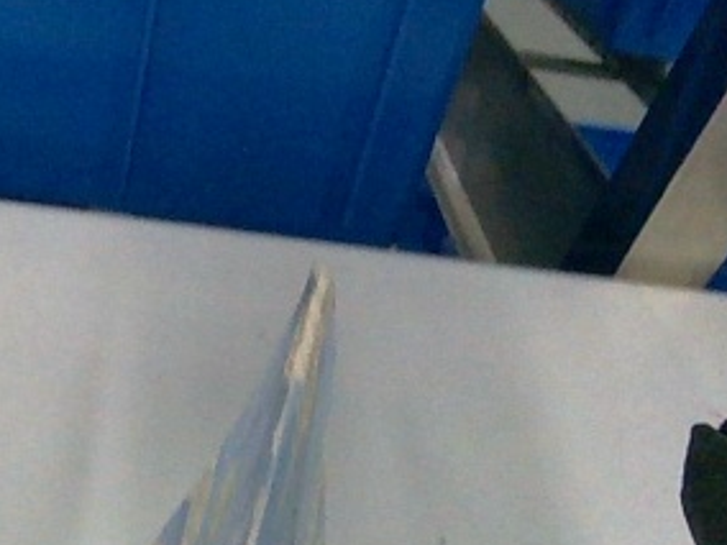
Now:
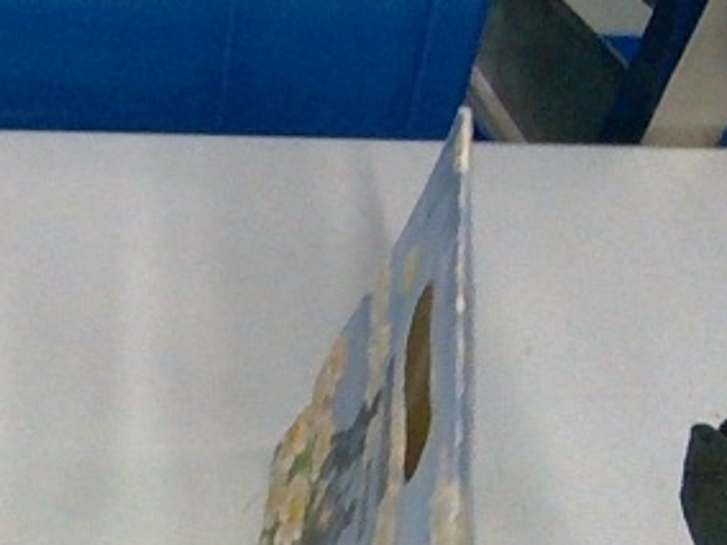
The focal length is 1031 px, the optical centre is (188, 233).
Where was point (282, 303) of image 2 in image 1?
[140, 439]
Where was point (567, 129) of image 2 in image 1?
[532, 237]
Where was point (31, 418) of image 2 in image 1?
out of view
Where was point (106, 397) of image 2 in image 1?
out of view
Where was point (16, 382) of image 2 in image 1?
out of view
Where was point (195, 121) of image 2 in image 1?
[95, 187]
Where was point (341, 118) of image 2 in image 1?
[268, 202]
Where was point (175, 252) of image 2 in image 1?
[18, 356]
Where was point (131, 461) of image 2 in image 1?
out of view
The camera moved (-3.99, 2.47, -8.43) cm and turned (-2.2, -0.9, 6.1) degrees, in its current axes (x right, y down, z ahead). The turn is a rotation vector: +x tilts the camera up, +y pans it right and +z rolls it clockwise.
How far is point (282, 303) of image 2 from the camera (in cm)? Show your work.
Match in image 1: (140, 439)
Lens distortion: small
Corrected for the turn = (140, 439) rotated by (2.2, 0.9, -6.1) degrees = (176, 401)
Parallax in x = 176 - 282 = -106 px
Pixels from centre = 176 - 188 = -12 px
Depth = (focal length · move right - pixels from centre · move ahead) / parallax = (1031 · (-3.99) - (-12) · (-8.43)) / (-106) = (-4113.69 - 101.16) / (-106) = -4214.85 / (-106) = 39.8 cm
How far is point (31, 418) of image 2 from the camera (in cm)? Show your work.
Match in image 1: out of view, so can't triangulate
Estimated depth ≈ 35.3 cm
